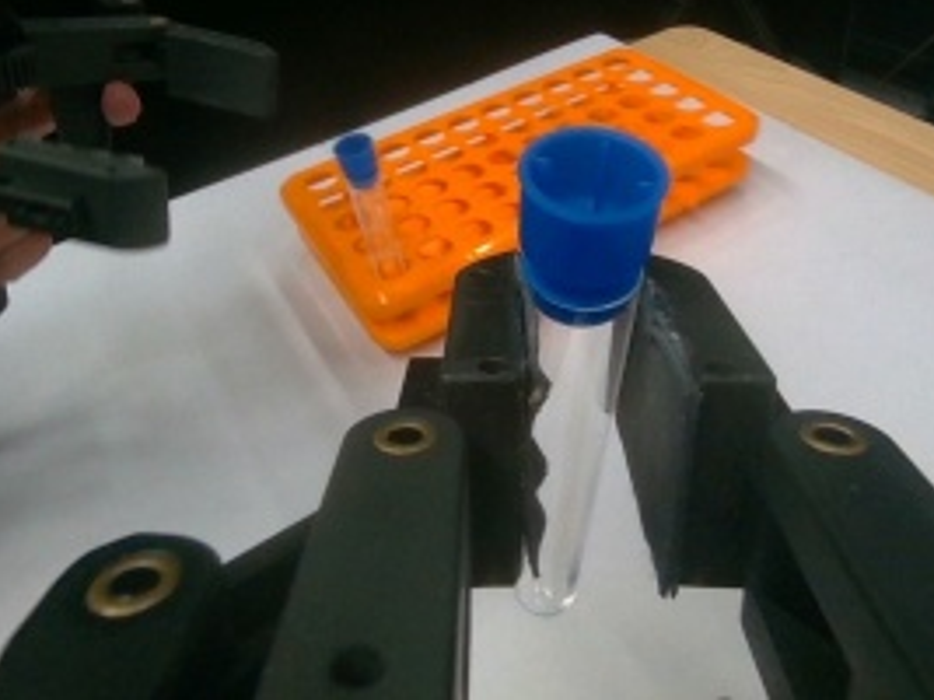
Please tell me how long the blue cap at <596, 176> is.
Answer:
1.9 cm
What's the blue cap at <596, 176>'s width?
Answer:
1.3 cm
Depth estimate for the blue cap at <596, 176>, please.
Answer:
7.4 cm
